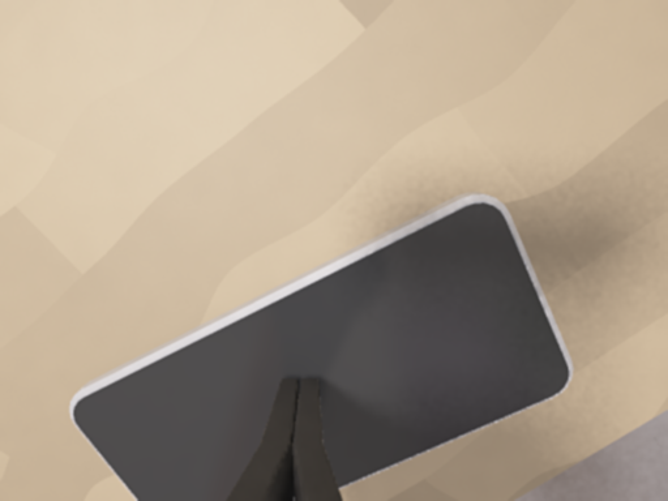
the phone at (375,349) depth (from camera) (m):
0.136
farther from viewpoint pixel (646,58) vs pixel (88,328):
pixel (88,328)
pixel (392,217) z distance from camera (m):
0.133
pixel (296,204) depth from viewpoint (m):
0.132
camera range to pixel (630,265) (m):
0.138
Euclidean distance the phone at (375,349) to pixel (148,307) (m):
0.074
